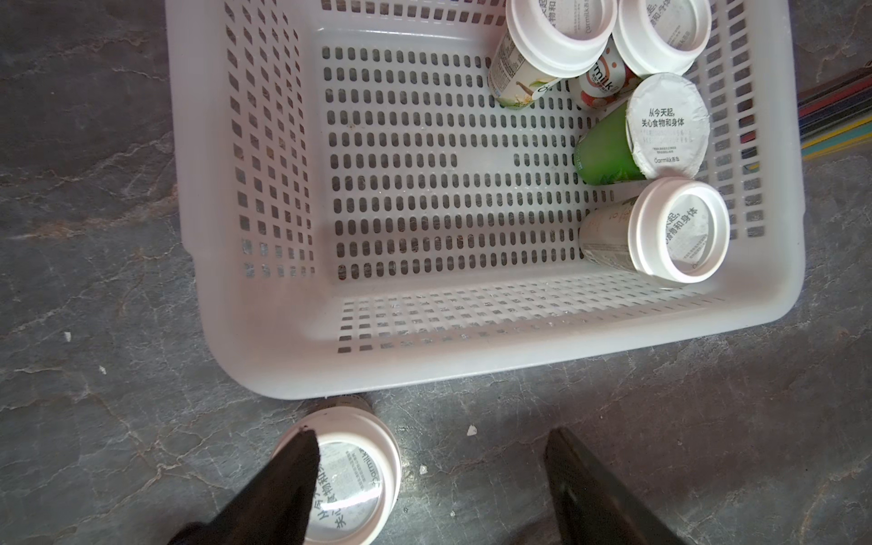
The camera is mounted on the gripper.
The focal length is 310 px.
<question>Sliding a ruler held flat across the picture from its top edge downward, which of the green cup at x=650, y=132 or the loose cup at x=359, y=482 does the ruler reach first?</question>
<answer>the green cup</answer>
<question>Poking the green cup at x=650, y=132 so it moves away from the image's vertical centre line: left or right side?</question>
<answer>left</answer>
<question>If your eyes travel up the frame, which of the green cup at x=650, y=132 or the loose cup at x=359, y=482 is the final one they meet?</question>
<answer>the green cup</answer>
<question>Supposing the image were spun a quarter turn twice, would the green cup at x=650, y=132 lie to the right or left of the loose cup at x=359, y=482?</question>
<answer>left</answer>
